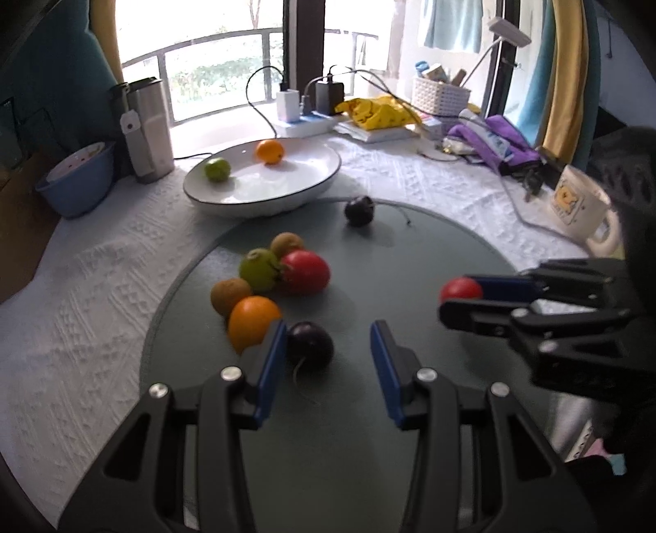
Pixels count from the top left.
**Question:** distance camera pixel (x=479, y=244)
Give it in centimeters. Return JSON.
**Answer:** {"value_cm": 21.2}

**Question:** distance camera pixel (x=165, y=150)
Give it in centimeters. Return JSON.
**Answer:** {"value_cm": 29.5}

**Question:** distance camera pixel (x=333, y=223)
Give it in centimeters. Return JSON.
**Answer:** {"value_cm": 22.7}

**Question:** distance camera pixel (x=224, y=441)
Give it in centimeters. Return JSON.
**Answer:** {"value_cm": 4.9}

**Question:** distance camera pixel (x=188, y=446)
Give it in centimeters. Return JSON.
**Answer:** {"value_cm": 9.7}

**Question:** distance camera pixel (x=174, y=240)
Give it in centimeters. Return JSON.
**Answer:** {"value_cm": 21.3}

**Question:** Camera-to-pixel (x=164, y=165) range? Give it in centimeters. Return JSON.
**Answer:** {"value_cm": 30.5}

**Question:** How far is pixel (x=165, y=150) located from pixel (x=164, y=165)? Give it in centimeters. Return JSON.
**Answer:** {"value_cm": 2.5}

